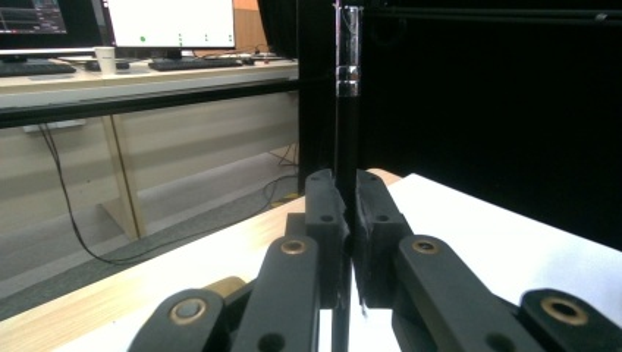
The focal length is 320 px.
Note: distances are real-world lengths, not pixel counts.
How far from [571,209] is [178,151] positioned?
1.534 m

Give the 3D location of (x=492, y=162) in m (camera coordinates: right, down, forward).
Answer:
(0.653, -0.050, 1.146)

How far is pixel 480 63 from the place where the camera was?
3.564ft

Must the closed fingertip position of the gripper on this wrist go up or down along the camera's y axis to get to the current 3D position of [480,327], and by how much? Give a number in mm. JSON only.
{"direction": "down", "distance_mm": 16}

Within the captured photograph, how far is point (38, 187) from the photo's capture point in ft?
3.621

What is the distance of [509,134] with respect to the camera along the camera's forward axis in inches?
42.68

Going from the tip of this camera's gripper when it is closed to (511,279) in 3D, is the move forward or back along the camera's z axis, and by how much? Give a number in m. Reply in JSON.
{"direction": "forward", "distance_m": 0.310}

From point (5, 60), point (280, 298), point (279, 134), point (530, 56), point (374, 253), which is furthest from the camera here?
point (279, 134)

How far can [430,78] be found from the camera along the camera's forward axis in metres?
1.248

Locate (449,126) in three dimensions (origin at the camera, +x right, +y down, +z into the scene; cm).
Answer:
(53.7, -19.1, 123.6)

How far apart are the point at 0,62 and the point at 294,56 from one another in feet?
4.910

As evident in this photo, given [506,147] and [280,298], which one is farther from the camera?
[506,147]

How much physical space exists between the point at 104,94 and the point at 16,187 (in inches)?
17.51

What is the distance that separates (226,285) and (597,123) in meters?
1.117

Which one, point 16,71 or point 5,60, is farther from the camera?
point 5,60

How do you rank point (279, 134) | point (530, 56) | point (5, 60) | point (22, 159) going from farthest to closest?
point (279, 134) → point (5, 60) → point (22, 159) → point (530, 56)

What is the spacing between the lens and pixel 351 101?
0.289 ft

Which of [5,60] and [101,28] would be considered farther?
[101,28]

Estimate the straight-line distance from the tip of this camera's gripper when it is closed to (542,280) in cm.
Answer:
45.0

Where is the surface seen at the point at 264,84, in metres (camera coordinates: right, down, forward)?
(-0.182, -0.356, 1.236)

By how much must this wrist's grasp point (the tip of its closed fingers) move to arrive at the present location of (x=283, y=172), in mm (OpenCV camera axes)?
(-205, -33, 2122)

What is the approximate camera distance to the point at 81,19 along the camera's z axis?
1.372 meters

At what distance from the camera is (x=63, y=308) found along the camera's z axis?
0.368m

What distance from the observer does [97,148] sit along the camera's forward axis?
3.973 ft

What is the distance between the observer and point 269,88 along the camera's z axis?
4.093 ft

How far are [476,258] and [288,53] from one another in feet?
6.683

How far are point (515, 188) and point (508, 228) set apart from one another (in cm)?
68.9
